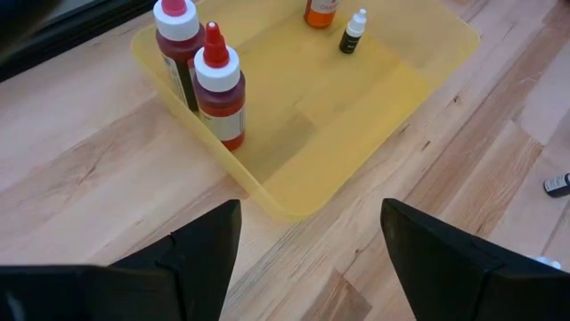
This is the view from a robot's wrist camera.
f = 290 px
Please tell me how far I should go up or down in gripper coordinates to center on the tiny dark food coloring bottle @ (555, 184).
Down 60 mm.
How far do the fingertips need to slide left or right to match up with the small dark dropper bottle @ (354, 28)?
Right 59 mm.
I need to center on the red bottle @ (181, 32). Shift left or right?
Left.
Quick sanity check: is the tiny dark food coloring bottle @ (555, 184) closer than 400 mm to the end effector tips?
Yep.
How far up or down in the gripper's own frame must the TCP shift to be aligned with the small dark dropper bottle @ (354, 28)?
Up 86 mm.
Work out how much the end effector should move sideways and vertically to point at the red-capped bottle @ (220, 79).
Left 49 mm / up 44 mm.
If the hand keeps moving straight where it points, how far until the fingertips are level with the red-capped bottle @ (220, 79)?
About 77 mm.
